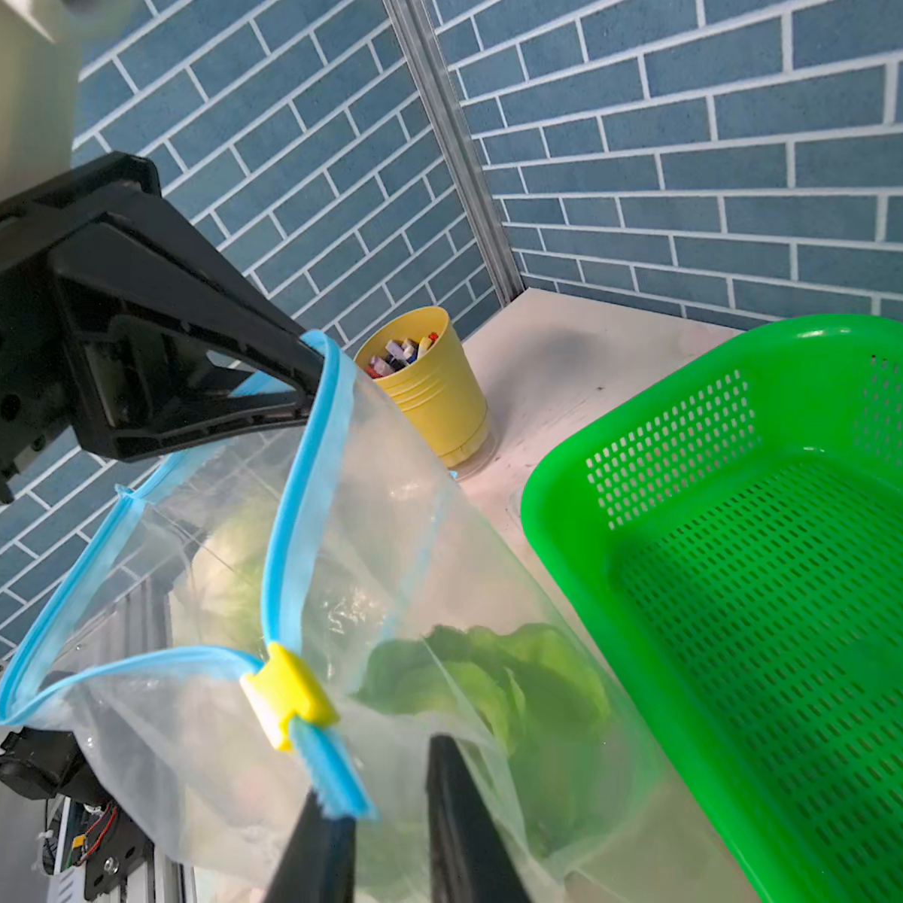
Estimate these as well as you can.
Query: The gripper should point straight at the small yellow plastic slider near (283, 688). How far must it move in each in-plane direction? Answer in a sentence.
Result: Lining the jaws up with the small yellow plastic slider near (283, 688) requires a translation of 1.7 cm to the left and 1.7 cm up.
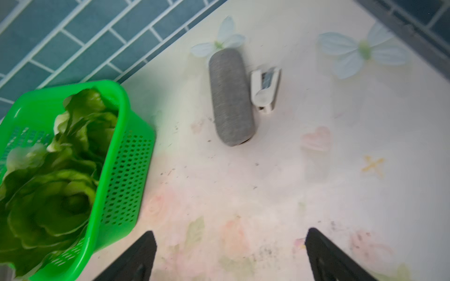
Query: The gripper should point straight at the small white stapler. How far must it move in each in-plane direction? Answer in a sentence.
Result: Lining the jaws up with the small white stapler requires a translation of 5.4 cm to the right and 6.2 cm up.
